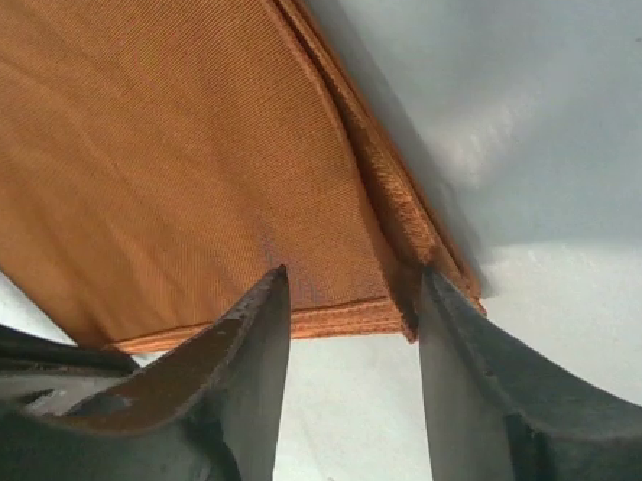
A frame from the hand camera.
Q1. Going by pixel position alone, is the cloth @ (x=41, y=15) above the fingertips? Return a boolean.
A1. True

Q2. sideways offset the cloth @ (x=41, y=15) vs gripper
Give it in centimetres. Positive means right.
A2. -9

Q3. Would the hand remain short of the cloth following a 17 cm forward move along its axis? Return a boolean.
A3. False

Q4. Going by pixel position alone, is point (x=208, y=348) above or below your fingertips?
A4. Below

